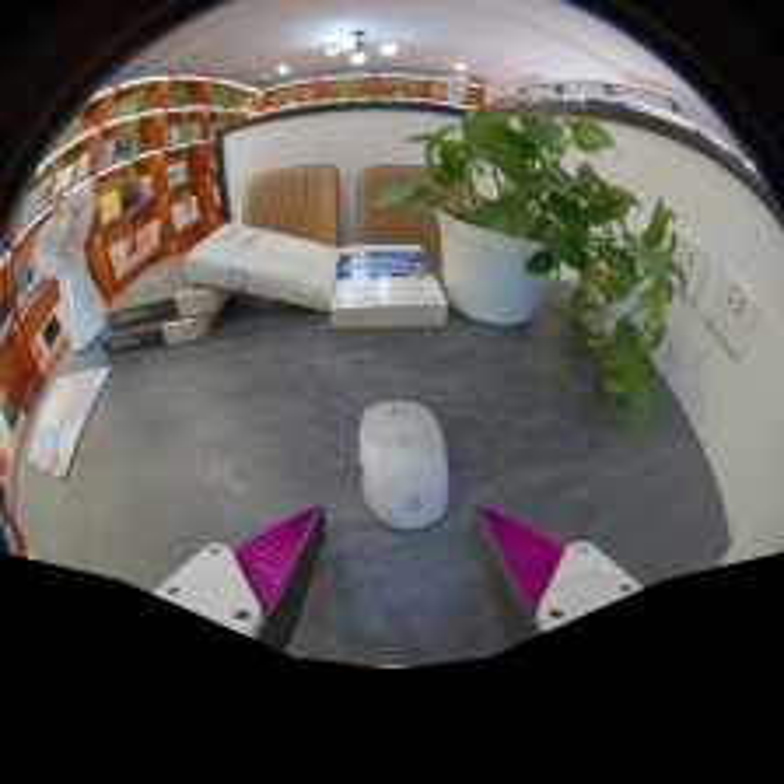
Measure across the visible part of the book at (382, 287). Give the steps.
Real size ≈ 13.2 cm
Edge pixels: (337, 287), (439, 287)
Size in the image = 439 - 337 = 102 px
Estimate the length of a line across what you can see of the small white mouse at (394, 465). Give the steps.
Real size ≈ 5.8 cm
Edge pixels: (362, 465), (446, 465)
Size in the image = 446 - 362 = 84 px
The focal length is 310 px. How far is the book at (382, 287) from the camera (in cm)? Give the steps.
Depth = focal length * real size / size in the image = 310 * 13.2 / 102 = 40.1 cm
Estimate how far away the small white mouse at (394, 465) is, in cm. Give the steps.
Depth = focal length * real size / size in the image = 310 * 5.8 / 84 = 21.4 cm
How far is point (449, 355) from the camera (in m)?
0.334
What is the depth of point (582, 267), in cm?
24.7
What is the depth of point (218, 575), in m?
0.076
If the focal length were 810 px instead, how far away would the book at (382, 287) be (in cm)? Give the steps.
Depth = focal length * real size / size in the image = 810 * 13.2 / 102 = 104.8 cm
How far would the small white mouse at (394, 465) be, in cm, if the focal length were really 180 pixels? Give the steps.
Depth = focal length * real size / size in the image = 180 * 5.8 / 84 = 12.4 cm
